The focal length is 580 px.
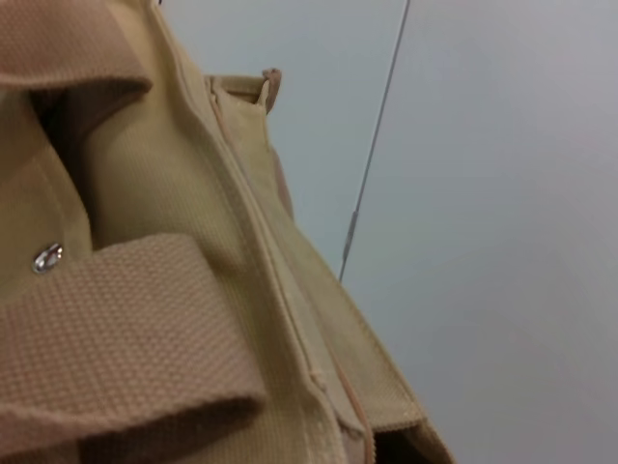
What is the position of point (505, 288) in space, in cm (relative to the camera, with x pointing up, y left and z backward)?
(-4.4, -15.1, -46.9)

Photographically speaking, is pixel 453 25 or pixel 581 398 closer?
pixel 581 398

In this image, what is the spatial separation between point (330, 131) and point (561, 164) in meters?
0.220

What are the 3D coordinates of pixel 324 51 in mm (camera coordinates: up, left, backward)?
(185, -10, -598)

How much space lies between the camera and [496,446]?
458 millimetres

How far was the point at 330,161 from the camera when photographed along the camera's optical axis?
576mm

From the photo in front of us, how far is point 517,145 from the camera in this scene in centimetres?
47.6

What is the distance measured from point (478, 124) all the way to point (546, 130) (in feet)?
0.183

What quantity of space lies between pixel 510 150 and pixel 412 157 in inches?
3.38

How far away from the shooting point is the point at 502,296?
0.469m

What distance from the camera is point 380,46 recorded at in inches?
22.07

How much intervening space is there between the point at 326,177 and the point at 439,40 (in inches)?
6.37

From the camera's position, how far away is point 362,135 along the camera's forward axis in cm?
55.9

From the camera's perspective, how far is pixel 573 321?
0.439 metres

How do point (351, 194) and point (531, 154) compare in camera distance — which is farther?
point (351, 194)

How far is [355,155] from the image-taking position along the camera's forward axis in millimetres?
560

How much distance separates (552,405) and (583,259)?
11.1cm

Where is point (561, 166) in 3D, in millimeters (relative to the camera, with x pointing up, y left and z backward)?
(51, -190, -455)

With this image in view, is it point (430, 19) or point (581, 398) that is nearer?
point (581, 398)

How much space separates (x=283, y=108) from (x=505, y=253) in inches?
11.11

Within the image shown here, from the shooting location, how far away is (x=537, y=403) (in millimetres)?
446
